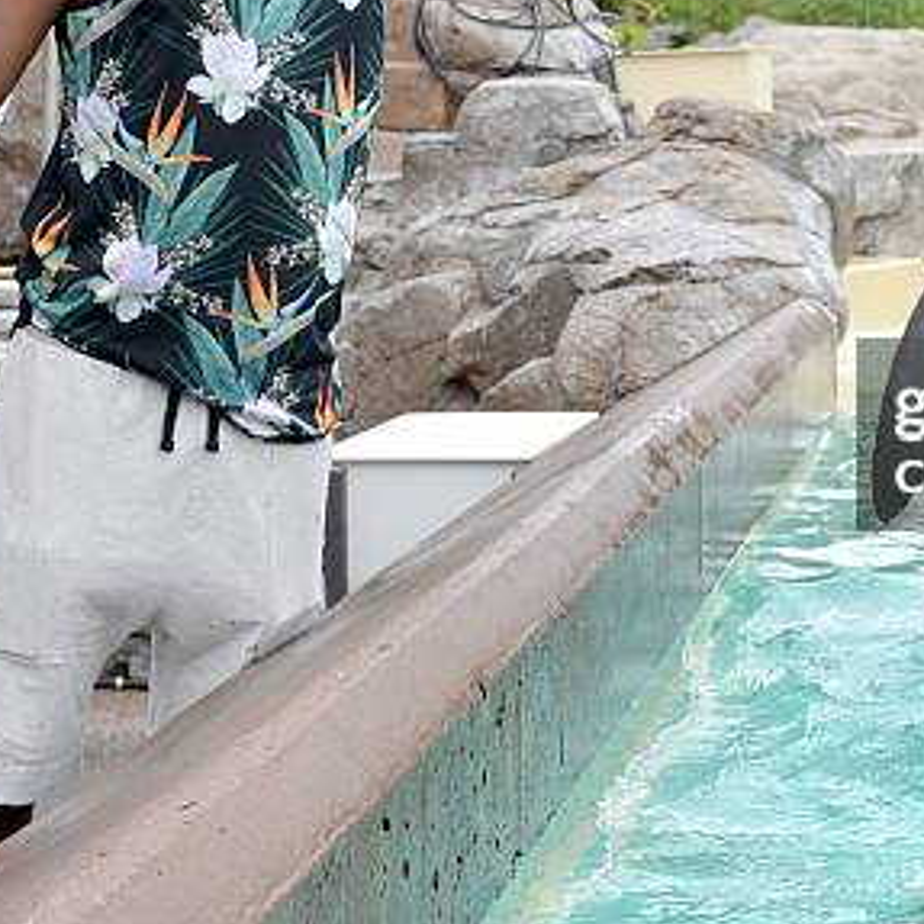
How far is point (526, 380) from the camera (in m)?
8.10
